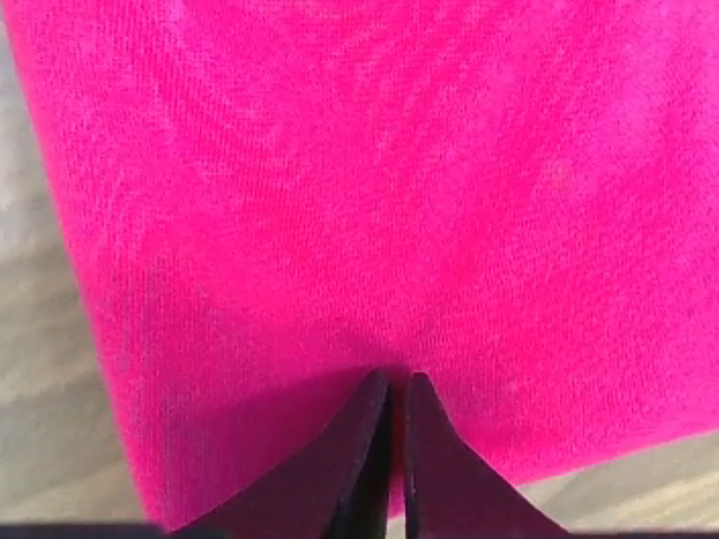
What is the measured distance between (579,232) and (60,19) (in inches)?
3.85

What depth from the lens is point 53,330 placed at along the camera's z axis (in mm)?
132

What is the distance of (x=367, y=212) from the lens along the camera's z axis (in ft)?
0.461

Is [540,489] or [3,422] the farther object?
[540,489]

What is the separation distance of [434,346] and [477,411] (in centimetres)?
1.8

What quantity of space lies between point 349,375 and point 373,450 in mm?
45

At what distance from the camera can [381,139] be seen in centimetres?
13.8

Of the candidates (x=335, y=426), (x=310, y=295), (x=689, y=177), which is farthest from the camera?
(x=689, y=177)

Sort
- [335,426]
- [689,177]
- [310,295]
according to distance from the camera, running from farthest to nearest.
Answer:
1. [689,177]
2. [310,295]
3. [335,426]

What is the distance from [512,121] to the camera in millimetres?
145

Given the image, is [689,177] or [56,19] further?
[689,177]

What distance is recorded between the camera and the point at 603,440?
17.3cm

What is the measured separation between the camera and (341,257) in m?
0.141

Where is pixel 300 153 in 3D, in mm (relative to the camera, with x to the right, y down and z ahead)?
(-10, -19, 134)

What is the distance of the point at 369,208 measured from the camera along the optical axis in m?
0.140

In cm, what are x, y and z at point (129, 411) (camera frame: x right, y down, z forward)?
(-3.8, 2.4, 13.5)

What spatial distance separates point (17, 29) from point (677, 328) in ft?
0.451

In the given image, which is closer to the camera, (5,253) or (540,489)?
(5,253)

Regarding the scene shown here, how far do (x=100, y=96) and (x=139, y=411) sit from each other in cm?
5.1

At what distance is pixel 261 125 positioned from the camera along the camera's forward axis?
130 mm

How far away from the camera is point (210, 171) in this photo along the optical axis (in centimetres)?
12.9

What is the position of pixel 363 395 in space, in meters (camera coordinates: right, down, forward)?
(0.001, 0.020, 0.129)

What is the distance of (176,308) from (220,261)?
1.1 cm
